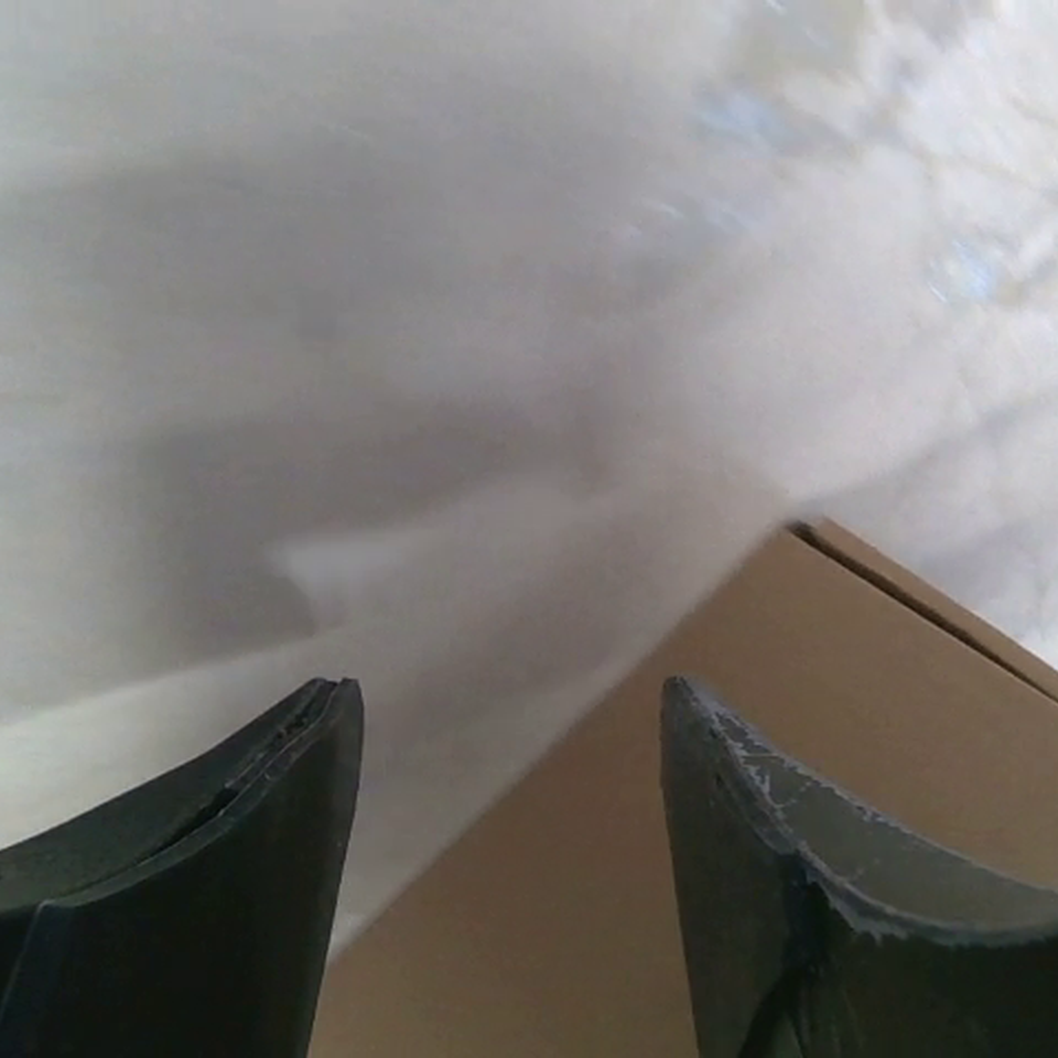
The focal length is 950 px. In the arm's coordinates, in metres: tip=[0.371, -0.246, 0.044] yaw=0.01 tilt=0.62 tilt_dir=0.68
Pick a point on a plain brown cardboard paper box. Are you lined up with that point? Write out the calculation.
Plain brown cardboard paper box: pixel (519, 959)
Where the gripper would land if lowered vertically: (435, 614)
Error right in the picture ≈ -0.001 m
Error up in the picture ≈ -0.056 m
Picture right, in the arm's axes = (cos(yaw), sin(yaw)) = (cos(0.01), sin(0.01)) = (1.000, 0.010)
Picture up, in the arm's axes = (-sin(yaw), cos(yaw)) = (-0.010, 1.000)
Move = error right * picture right + error up * picture up = -0.001 * (1.000, 0.010) + (-0.056) * (-0.010, 1.000) = (0.000, -0.056) m
New position = tip + move = (0.371, -0.246) + (0.000, -0.056) = (0.371, -0.302) m
Distance to move = sqrt(0.000^2 + (-0.056)^2) = 0.056 m
Lined up (within 0.02 m)? 0.056 >= 0.02, so no
